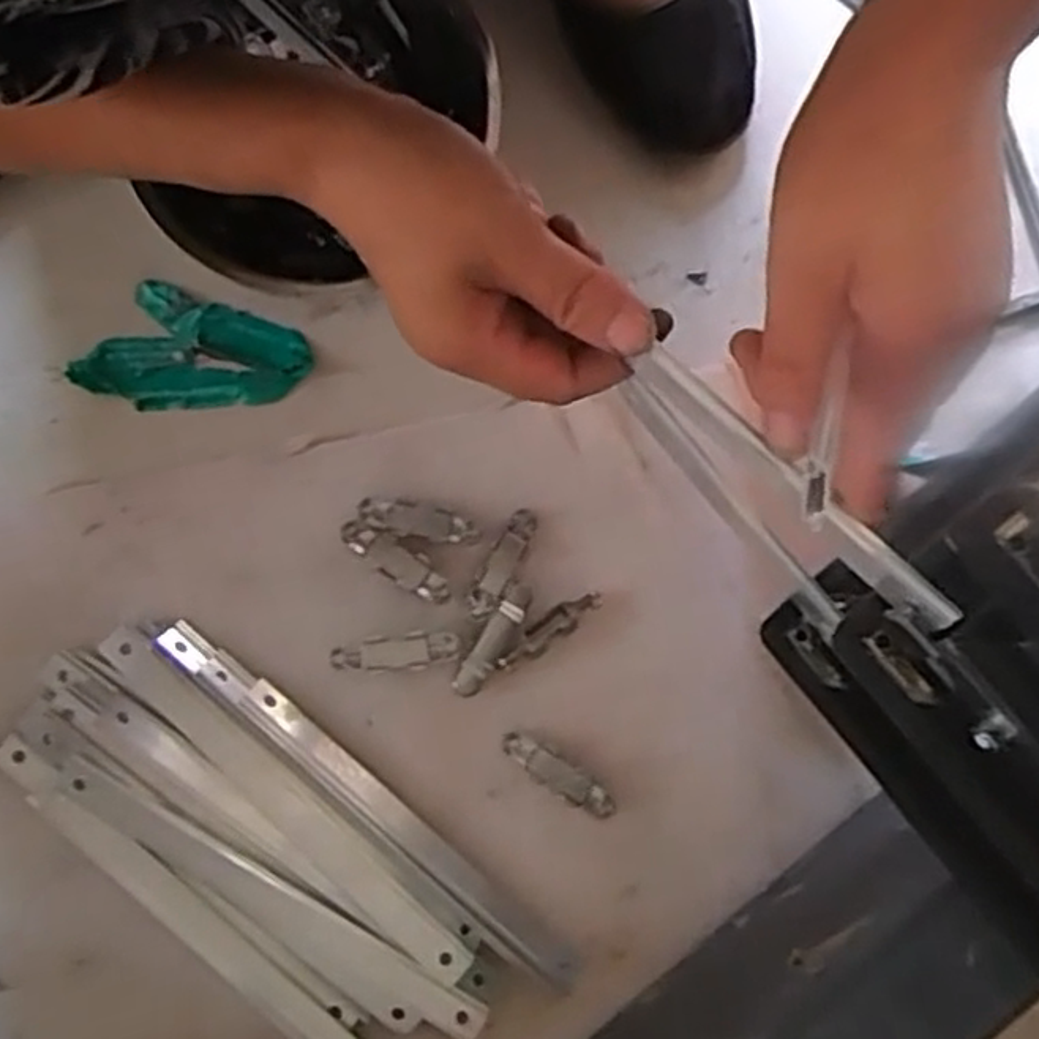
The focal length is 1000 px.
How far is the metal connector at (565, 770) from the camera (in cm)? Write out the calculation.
Endpoints: (502, 736), (615, 811)
True size ≈ 6.4 cm
Size in the image = √((615 − 502)² + (811 − 736)²) = 136 px
Distance from the camera = focal length × true size / size in the image = 1000 × 6.4 / 136 = 47.1 cm
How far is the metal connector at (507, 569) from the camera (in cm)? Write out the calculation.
Endpoints: (530, 510), (474, 616)
True size ≈ 5.9 cm
Size in the image = √((530 − 474)² + (616 − 510)²) = 120 px
Distance from the camera = focal length × true size / size in the image = 1000 × 5.9 / 120 = 49.2 cm
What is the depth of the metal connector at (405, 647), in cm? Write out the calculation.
Endpoints: (329, 660), (464, 641)
True size ≈ 6.5 cm
Size in the image = √((464 − 329)² + (660 − 641)²) = 136 px
Distance from the camera = focal length × true size / size in the image = 1000 × 6.5 / 136 = 47.8 cm
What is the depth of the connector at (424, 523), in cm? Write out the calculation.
Endpoints: (356, 508), (478, 530)
True size ≈ 6.0 cm
Size in the image = √((478 − 356)² + (530 − 508)²) = 124 px
Distance from the camera = focal length × true size / size in the image = 1000 × 6.0 / 124 = 48.4 cm
